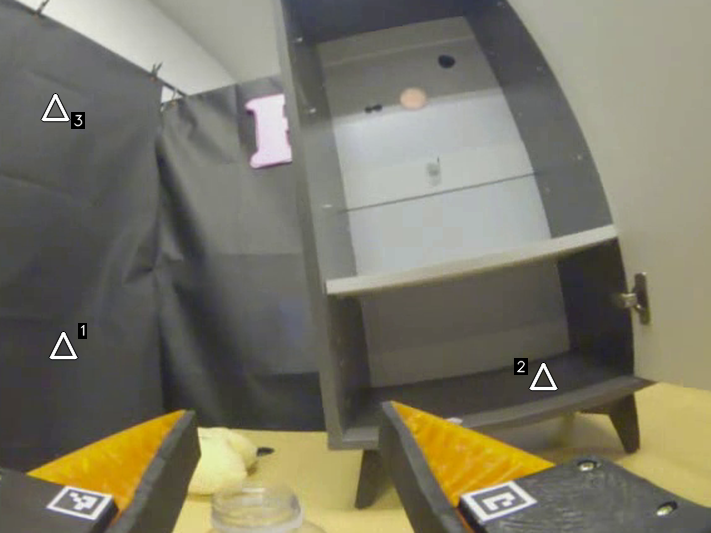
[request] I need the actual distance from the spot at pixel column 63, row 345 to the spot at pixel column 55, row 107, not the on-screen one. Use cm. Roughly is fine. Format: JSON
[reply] {"answer_cm": 47}
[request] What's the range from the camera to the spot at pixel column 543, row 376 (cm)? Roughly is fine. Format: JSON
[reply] {"answer_cm": 32}
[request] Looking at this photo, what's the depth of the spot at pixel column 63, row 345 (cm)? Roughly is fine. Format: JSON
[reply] {"answer_cm": 47}
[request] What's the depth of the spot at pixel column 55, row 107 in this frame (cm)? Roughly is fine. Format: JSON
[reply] {"answer_cm": 50}
